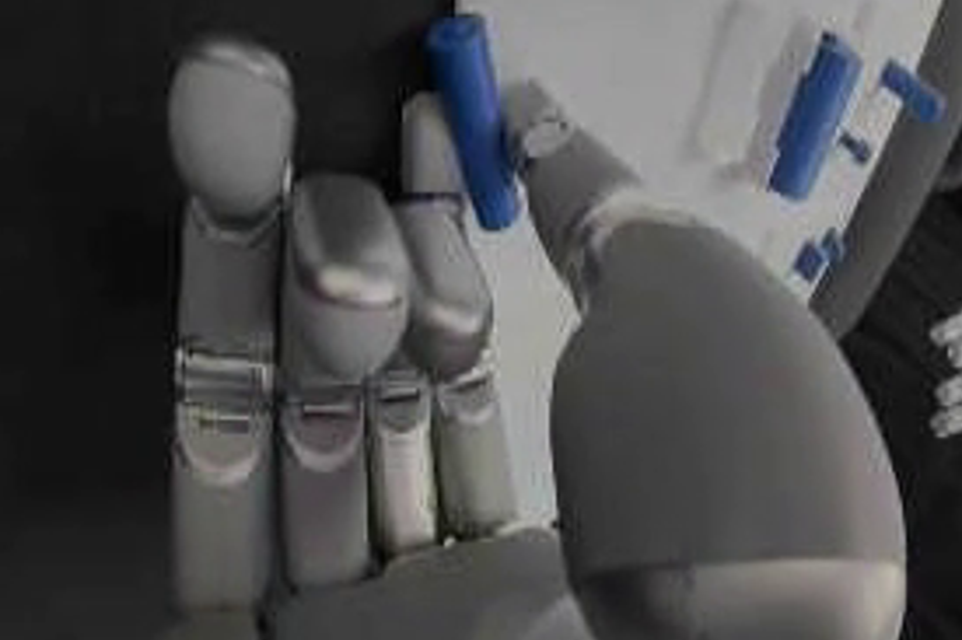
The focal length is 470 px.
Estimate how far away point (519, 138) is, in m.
0.126
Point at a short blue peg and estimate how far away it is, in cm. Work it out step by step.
Location: (470, 117)
Edges: (450, 15), (495, 231)
Size in the image = √((495 - 450)² + (231 - 15)²) = 221 px
Physical size ≈ 5.8 cm
Depth = focal length · physical size / size in the image = 470 · 5.8 / 221 = 12.3 cm
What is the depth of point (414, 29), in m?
0.115
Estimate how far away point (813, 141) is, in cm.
18.0
